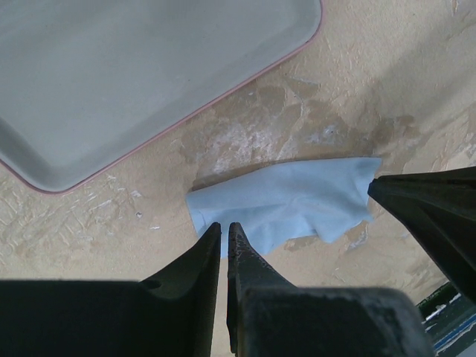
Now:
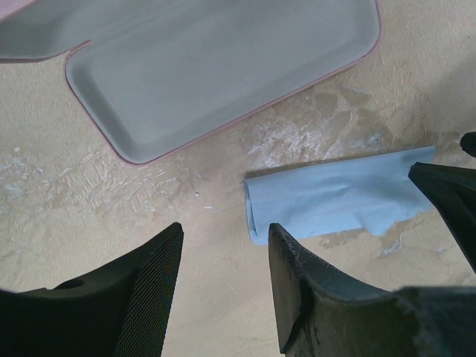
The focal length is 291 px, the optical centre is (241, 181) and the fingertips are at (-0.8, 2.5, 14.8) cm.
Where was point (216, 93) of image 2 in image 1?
[143, 98]
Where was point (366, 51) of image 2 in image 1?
[309, 36]
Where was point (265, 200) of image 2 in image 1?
[218, 212]
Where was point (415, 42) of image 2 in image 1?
[360, 22]
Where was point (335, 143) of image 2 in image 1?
[288, 141]
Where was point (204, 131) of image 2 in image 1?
[134, 144]
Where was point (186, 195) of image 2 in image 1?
[127, 218]
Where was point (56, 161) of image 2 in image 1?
out of view
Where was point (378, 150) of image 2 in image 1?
[334, 143]
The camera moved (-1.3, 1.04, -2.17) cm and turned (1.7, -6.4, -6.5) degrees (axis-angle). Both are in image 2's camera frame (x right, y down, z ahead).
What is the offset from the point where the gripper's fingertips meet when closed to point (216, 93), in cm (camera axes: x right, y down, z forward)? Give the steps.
Match in image 1: (143, 98)
Lens distortion: small
With the camera's turn undone = (143, 98) rotated by (-1.7, 6.4, 6.5) degrees = (188, 101)
Disparity in x = 188 - 216 = -28 px
Pixels from centre = 188 - 241 = -53 px
Depth = (focal length * move right - pixels from centre * move ahead) / disparity = (291 * (-1.3) - (-53) * (-2.17)) / (-28) = (-378.3 - 115.01) / (-28) = -493.31 / (-28) = 17.6 cm
Right of the camera = (x - centre x) * depth / focal length = (216 - 241) * 17.6 / 291 = -1.5 cm
Down from the camera = (y - centre y) * depth / focal length = (93 - 181) * 17.6 / 291 = -5.3 cm
From the fingertips = (right, down, depth) - fingertips = (-1.5, -5.3, 17.6) - (-0.8, 2.5, 14.8) = (-0.7, -7.8, 2.8) cm
Between the fingers? no
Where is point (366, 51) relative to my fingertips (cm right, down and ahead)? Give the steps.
Match in image 1: (309, 36)
Lens distortion: small
With the camera's turn undone = (309, 36) rotated by (-1.7, 6.4, 6.5) degrees = (359, 52)
Disparity in x = 359 - 366 = -7 px, too small to triangulate
Estimated depth ≈ 16.0 cm
Right of the camera = (x - centre x) * depth / focal length = (366 - 241) * 16.0 / 291 = 6.9 cm
Down from the camera = (y - centre y) * depth / focal length = (51 - 181) * 16.0 / 291 = -7.1 cm
From the fingertips = (right, down, depth) - fingertips = (6.9, -7.1, 16.0) - (-0.8, 2.5, 14.8) = (7.7, -9.6, 1.2) cm
Between the fingers? no
